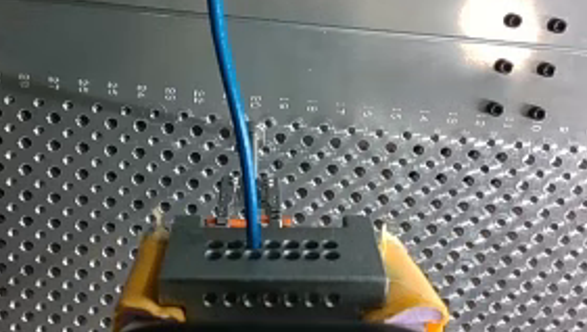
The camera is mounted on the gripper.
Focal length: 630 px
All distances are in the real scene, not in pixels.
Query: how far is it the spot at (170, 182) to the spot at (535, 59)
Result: 27.1 cm.
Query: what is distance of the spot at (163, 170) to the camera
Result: 45.1 cm.
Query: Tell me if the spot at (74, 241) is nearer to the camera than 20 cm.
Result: No.
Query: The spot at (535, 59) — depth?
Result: 44.2 cm.
